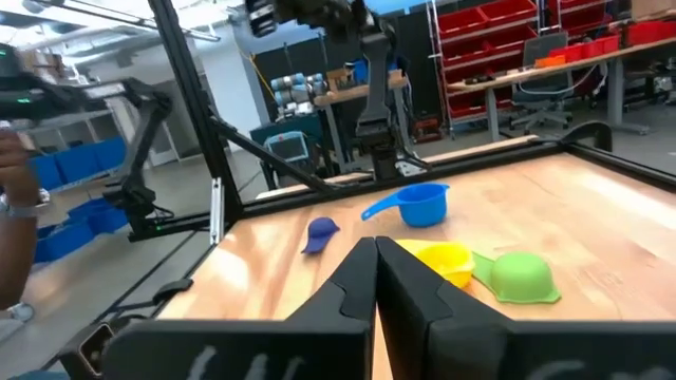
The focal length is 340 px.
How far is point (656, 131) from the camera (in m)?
2.885
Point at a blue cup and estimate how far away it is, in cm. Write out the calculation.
Position in the image: (420, 205)
Edges: (373, 205), (446, 205)
Size in pixels = 446 − 373 = 73 px
Physical size ≈ 11.3 cm
Distance from the camera = focal length × physical size / size in pixels = 340 × 11.3 / 73 = 52.6 cm
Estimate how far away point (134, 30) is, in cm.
456.7
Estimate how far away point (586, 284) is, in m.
0.337
